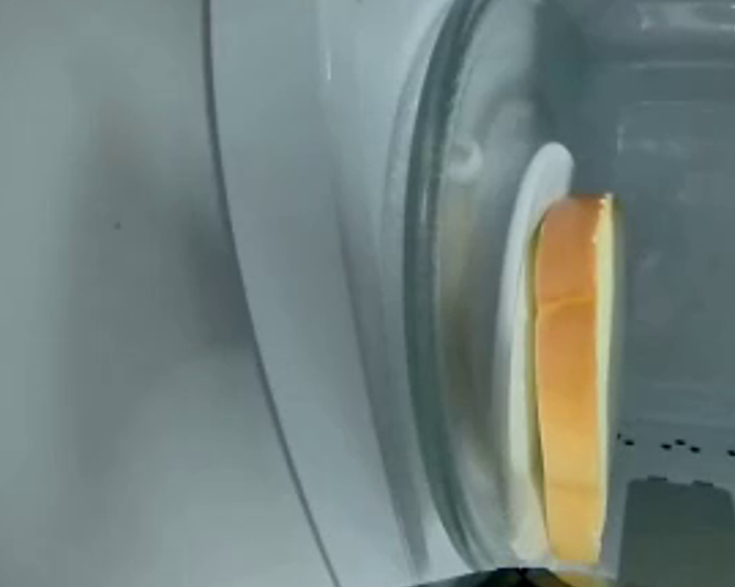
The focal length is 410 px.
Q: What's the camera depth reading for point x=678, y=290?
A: ~0.244 m
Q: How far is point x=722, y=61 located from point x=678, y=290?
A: ~0.168 m
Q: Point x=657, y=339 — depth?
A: ~0.257 m
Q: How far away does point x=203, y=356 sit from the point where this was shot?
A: ~0.110 m
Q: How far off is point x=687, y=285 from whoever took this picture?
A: ~0.240 m
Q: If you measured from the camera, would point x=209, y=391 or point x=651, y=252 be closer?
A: point x=209, y=391
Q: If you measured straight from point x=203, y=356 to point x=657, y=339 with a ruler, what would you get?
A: ~0.297 m
